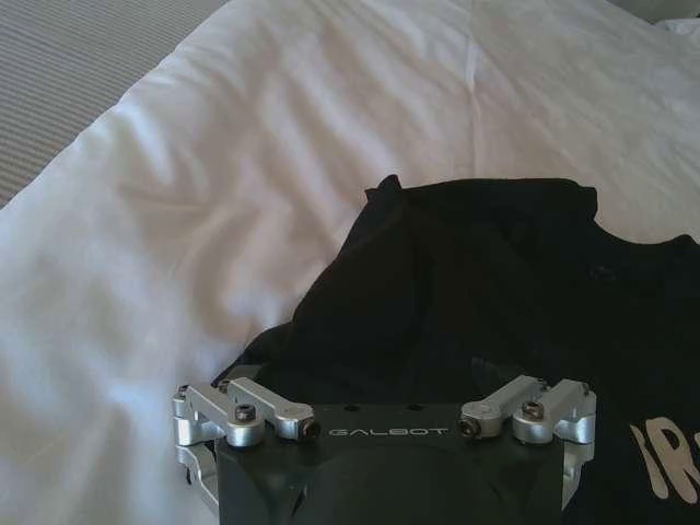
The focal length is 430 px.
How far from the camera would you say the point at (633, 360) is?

12.3 in

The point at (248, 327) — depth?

9.1 in

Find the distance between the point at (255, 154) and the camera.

12.8 in

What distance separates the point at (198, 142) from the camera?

12.2 in

